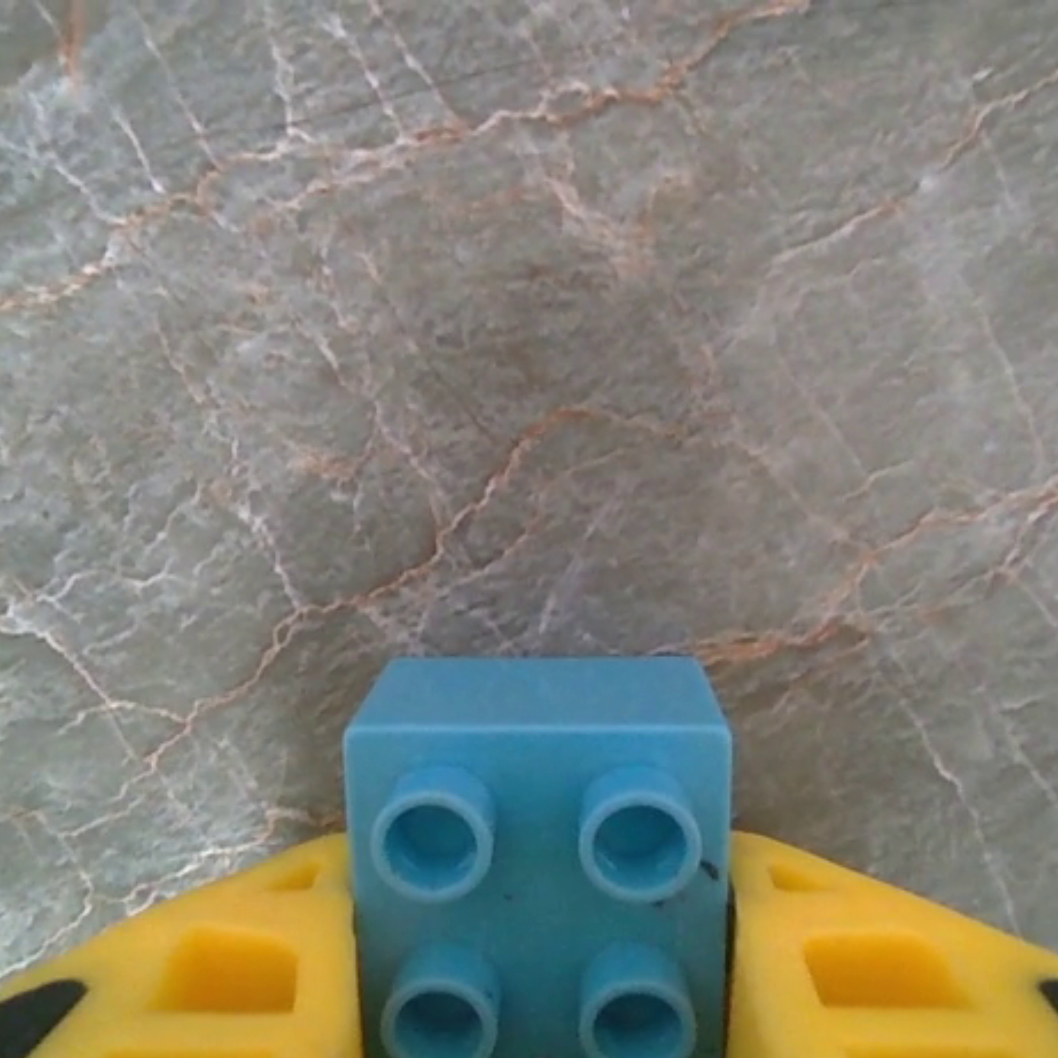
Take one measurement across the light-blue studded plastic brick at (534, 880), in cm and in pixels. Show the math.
True size ≈ 3.1 cm
Edge pixels: (354, 880), (726, 880)
Size in the image = 726 - 354 = 372 px
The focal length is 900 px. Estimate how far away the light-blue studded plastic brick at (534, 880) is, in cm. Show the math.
Distance from the camera = focal length * true size / size in the image = 900 * 3.1 / 372 = 7.5 cm
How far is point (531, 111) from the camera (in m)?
0.08
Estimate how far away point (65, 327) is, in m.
0.09
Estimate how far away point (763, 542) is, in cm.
8.8
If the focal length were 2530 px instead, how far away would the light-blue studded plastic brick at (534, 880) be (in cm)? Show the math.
Distance from the camera = focal length * true size / size in the image = 2530 * 3.1 / 372 = 21.1 cm
